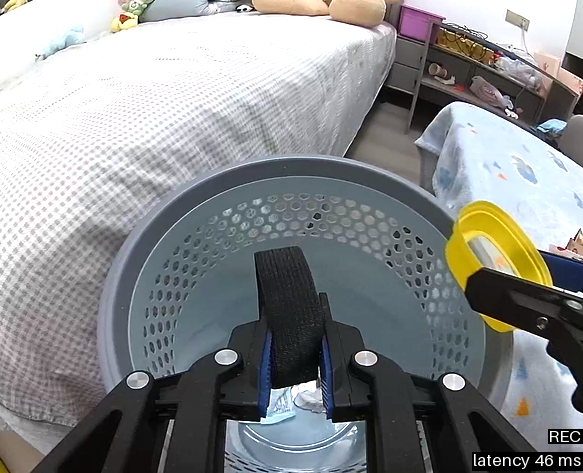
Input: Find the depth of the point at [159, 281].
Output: About 197 mm.
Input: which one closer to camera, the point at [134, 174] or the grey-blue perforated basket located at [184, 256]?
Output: The point at [134, 174].
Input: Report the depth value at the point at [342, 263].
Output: About 297 mm.
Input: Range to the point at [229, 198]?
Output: About 238 mm.
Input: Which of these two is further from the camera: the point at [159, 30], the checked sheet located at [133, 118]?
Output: The point at [159, 30].
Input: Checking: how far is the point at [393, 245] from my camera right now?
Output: About 254 mm.
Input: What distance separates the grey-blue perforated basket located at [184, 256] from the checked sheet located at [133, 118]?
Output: About 130 mm.
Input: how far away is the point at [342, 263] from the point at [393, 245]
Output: About 63 mm.
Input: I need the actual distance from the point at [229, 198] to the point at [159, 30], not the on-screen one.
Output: About 805 mm.
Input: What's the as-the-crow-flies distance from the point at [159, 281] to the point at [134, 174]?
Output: About 83 mm.
